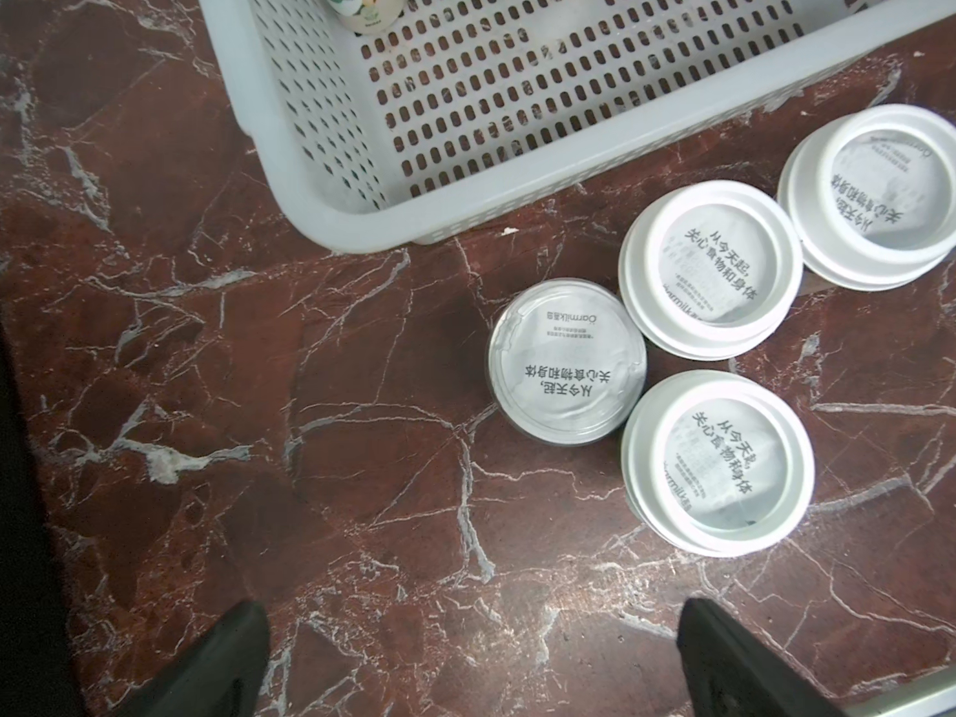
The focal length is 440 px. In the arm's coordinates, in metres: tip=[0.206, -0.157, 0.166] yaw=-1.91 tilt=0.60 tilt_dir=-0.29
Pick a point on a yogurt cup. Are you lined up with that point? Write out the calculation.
Yogurt cup: pixel (565, 355)
Going straight down, the gripper lands at: (480, 502)
Offset right in the picture ≈ 0.040 m
Offset up in the picture ≈ 0.071 m
Picture right, in the arm's axes = (cos(yaw), sin(yaw)) = (cos(-1.91), sin(-1.91)) = (-0.333, -0.943)
Picture up, in the arm's axes = (-sin(yaw), cos(yaw)) = (0.943, -0.333)
Move = offset right · picture right + offset up · picture up = 0.040 · (-0.333, -0.943) + 0.071 · (0.943, -0.333) = (0.054, -0.061) m
Target = tip + move = (0.206, -0.157) + (0.054, -0.061) = (0.260, -0.218) m
Length of the move = √(0.054² + (-0.061)²) = 0.081 m
Lined up (within 0.02 m)? 0.081 ≥ 0.02, so no
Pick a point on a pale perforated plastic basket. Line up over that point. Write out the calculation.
Pale perforated plastic basket: pixel (415, 129)
Going straight down, the gripper lands at: (480, 502)
Offset right in the picture ≈ -0.040 m
Offset up in the picture ≈ 0.213 m
Picture right, in the arm's axes = (cos(yaw), sin(yaw)) = (cos(-1.91), sin(-1.91)) = (-0.333, -0.943)
Picture up, in the arm's axes = (-sin(yaw), cos(yaw)) = (0.943, -0.333)
Move = offset right · picture right + offset up · picture up = -0.040 · (-0.333, -0.943) + 0.213 · (0.943, -0.333) = (0.214, -0.033) m
Target = tip + move = (0.206, -0.157) + (0.214, -0.033) = (0.420, -0.190) m
Length of the move = √(0.214² + (-0.033)²) = 0.217 m
Lined up already (within 0.02 m)? 0.217 ≥ 0.02, so no
